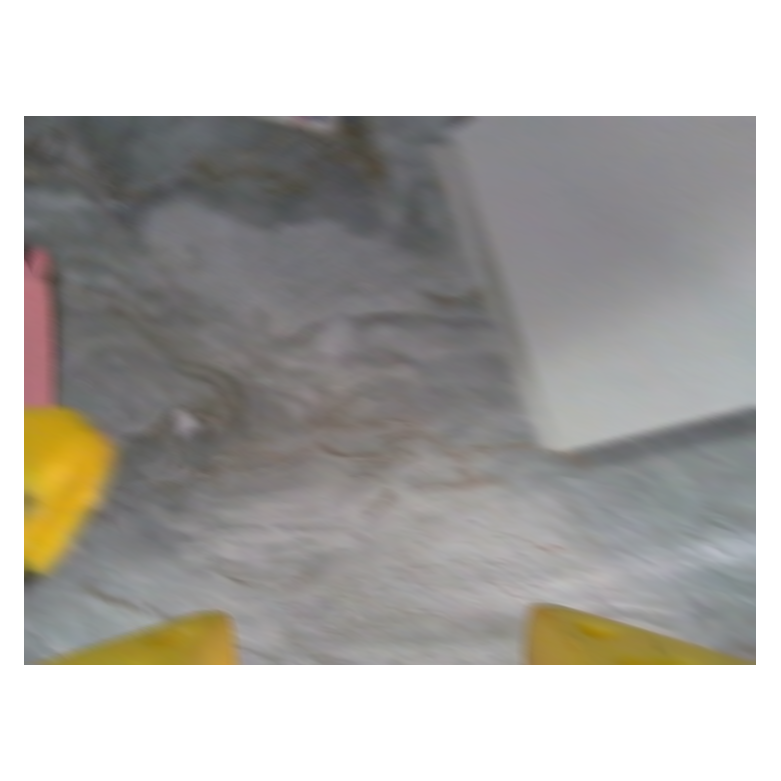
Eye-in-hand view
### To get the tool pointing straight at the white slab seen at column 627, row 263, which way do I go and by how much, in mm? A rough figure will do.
95 right / 48 up

